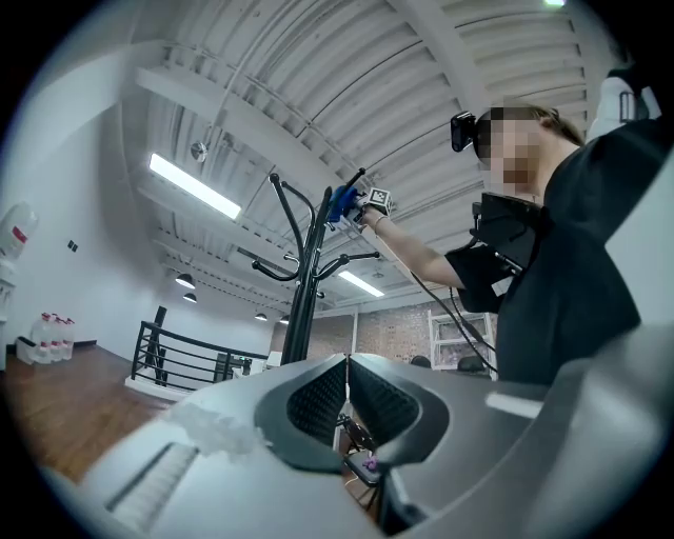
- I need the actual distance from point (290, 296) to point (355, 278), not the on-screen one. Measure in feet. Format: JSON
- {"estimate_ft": 10.4}
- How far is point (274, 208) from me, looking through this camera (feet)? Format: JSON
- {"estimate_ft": 7.2}
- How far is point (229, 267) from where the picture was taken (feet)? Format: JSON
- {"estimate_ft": 13.0}
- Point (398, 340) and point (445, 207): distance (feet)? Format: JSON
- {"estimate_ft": 9.3}
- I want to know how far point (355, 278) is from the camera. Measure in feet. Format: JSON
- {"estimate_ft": 8.5}
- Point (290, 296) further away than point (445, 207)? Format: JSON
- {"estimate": true}
